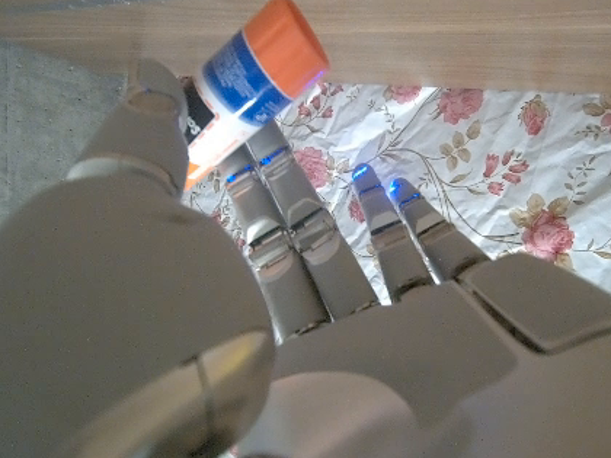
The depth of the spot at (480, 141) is 0.42 metres.
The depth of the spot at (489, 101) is 0.42 metres.
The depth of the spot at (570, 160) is 0.36 metres.
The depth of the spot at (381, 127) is 0.51 metres.
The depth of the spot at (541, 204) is 0.37 metres.
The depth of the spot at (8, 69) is 0.74 metres.
